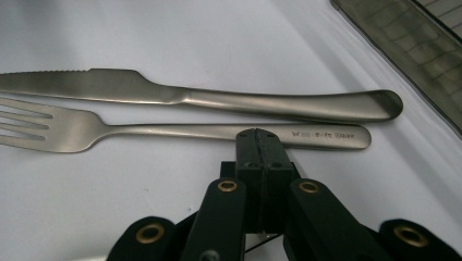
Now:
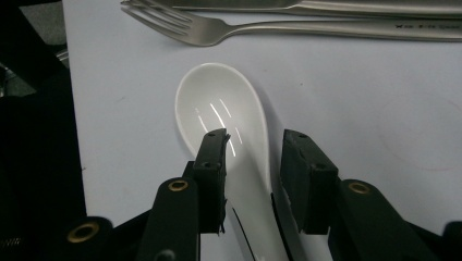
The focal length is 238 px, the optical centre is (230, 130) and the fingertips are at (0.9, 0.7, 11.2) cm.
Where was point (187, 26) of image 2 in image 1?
[45, 126]
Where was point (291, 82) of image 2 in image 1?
[177, 207]
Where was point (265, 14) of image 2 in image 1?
[148, 107]
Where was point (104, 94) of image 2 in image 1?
out of view
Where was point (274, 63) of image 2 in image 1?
[158, 179]
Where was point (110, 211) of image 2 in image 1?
out of view
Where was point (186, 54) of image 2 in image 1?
[46, 165]
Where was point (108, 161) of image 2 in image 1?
out of view
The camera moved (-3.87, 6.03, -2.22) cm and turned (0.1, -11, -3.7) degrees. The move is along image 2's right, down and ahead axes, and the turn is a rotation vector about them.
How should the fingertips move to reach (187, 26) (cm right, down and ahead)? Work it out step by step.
Match in image 1: (45, 126)
Lens distortion: small
Corrected for the turn = (45, 126) rotated by (-0.1, 11, 3.7) degrees = (110, 118)
Disparity in y = 118 - 26 = 92 px
Pixels from centre = 118 - 130 = -12 px
Depth = (focal length * move down - pixels from centre * move ahead) / disparity = (238 * 6.03 - (-12) * (-2.22)) / 92 = (1435.14 - 26.64) / 92 = 1408.5 / 92 = 15.3 cm
Right of the camera = (x - centre x) * depth / focal length = (187 - 230) * 15.3 / 238 = -2.8 cm
Down from the camera = (y - centre y) * depth / focal length = (26 - 130) * 15.3 / 238 = -6.7 cm
From the fingertips = (right, down, depth) - fingertips = (-2.8, -6.7, 15.3) - (0.9, 0.7, 11.2) = (-3.7, -7.4, 4.1) cm
If I closed now, would that point be between the fingertips? no
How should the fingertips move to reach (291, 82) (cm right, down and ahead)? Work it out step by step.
Match in image 1: (177, 207)
Lens distortion: small
Corrected for the turn = (177, 207) rotated by (-0.1, 11, 3.7) degrees = (219, 203)
Disparity in y = 203 - 82 = 121 px
Pixels from centre = 203 - 130 = 73 px
Depth = (focal length * move down - pixels from centre * move ahead) / disparity = (238 * 6.03 - 73 * (-2.22)) / 121 = (1435.14 - (-162.06)) / 121 = 1597.2 / 121 = 13.2 cm
Right of the camera = (x - centre x) * depth / focal length = (291 - 230) * 13.2 / 238 = 3.4 cm
Down from the camera = (y - centre y) * depth / focal length = (82 - 130) * 13.2 / 238 = -2.7 cm
From the fingertips = (right, down, depth) - fingertips = (3.4, -2.7, 13.2) - (0.9, 0.7, 11.2) = (2.5, -3.4, 2.0) cm
If I closed now, would that point be between the fingertips? no
